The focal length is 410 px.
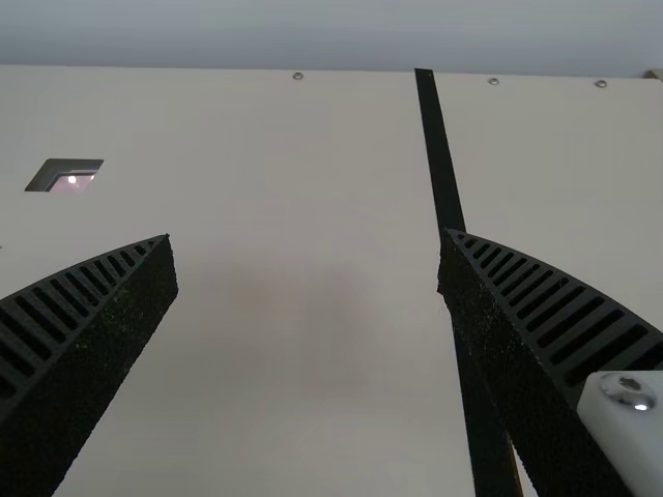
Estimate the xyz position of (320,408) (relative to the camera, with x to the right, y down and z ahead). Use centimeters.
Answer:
(-0.8, 10.6, 26.9)

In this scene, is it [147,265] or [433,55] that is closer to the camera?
[147,265]

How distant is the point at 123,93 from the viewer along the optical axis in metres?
0.514

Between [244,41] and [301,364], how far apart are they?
1.559 feet

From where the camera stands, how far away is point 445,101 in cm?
49.0

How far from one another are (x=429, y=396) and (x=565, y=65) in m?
0.526

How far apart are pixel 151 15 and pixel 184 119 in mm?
196

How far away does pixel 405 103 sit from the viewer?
489mm

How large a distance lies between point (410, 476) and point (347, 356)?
0.281 feet

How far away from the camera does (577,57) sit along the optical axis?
0.553m

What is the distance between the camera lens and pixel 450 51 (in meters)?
0.559

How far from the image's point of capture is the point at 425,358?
0.291 metres

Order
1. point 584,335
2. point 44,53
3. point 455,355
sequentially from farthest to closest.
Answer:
point 44,53, point 455,355, point 584,335

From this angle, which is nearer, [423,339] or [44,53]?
[423,339]

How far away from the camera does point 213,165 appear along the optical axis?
42.3cm

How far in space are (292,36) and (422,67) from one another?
18.7 centimetres

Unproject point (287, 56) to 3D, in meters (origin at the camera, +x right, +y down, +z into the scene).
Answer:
(-0.064, -0.274, 0.578)

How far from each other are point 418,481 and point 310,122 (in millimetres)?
370

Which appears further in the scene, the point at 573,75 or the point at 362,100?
the point at 573,75

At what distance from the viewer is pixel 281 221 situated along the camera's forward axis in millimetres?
374

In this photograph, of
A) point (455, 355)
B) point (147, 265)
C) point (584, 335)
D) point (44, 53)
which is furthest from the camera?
point (44, 53)

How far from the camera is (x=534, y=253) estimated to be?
35.0 cm

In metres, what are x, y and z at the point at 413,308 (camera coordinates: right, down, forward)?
(0.063, 0.047, 0.317)
